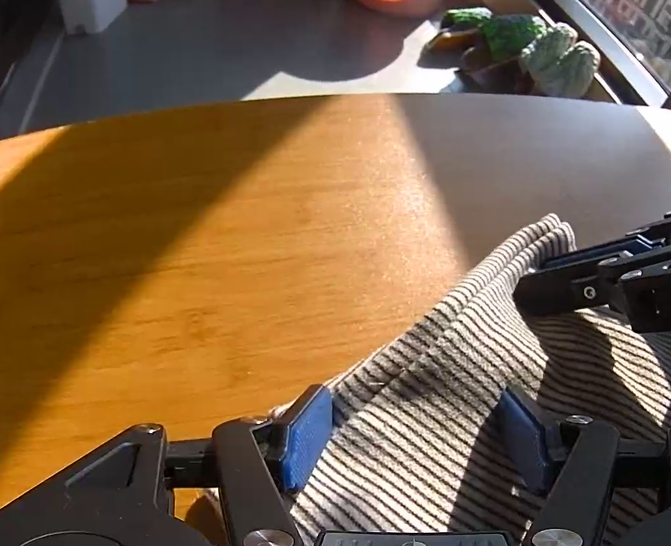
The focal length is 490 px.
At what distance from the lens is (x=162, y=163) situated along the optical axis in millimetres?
265

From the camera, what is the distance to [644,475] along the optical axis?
0.079 metres

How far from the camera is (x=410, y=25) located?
4.354 feet

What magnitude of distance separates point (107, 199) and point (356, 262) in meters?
0.142

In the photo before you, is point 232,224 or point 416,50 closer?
point 232,224

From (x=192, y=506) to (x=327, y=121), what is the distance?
0.743 feet

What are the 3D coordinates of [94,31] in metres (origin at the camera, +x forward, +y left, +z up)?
(1.209, 0.748, 0.707)

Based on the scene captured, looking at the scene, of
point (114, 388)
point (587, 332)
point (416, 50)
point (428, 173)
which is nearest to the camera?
point (587, 332)

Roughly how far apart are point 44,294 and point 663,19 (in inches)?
48.86

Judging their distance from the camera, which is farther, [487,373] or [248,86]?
[248,86]

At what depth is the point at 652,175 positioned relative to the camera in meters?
0.301

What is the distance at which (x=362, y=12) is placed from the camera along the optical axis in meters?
1.345

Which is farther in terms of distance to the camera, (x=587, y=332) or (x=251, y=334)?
(x=251, y=334)

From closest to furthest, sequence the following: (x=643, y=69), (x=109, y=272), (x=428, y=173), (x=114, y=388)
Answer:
(x=114, y=388)
(x=109, y=272)
(x=428, y=173)
(x=643, y=69)

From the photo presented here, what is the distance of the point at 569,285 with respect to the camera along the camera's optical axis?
5.89 inches

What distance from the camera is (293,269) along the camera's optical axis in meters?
0.235

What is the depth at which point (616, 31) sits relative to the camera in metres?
1.004

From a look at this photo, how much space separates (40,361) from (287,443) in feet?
0.530

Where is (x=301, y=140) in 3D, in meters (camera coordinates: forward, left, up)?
(0.283, 0.021, 0.078)

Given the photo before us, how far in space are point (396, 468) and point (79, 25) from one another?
1.545 meters

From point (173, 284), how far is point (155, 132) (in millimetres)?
110

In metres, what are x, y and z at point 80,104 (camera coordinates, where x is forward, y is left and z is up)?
(1.038, 0.640, 0.406)

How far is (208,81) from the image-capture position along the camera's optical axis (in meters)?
1.107
